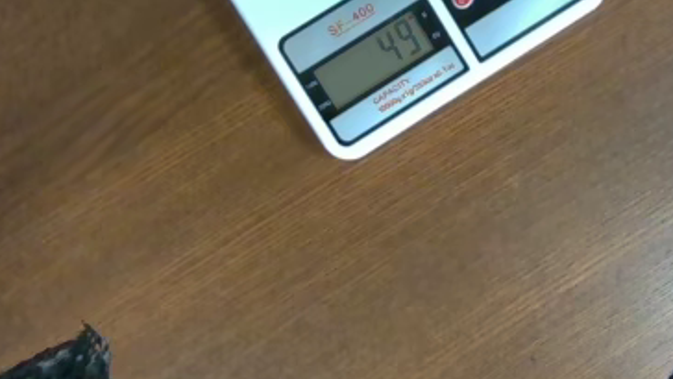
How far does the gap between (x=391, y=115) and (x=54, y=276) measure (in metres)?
0.171

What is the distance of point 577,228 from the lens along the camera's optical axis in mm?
278

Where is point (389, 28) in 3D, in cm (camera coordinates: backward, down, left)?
(-26.5, -7.2, -2.4)

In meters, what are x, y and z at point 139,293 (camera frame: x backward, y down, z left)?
(-0.289, 0.047, 0.090)

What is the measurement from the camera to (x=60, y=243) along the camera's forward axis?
11.45 inches

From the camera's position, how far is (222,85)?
0.288m

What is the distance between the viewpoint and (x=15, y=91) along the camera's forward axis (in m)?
0.294

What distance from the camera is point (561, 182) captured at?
0.916ft

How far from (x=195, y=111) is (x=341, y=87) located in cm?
7.2

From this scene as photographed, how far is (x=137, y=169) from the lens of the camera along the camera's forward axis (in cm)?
29.0

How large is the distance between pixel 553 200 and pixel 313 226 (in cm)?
11.5

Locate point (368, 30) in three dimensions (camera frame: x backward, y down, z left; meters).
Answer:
(-0.265, -0.071, -0.015)

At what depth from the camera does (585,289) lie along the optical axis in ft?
0.911

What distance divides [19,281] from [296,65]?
0.531ft

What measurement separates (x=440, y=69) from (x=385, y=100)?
29mm

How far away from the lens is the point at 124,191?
0.290 m

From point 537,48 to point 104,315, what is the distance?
9.40 inches

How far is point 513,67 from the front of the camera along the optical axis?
11.07 inches
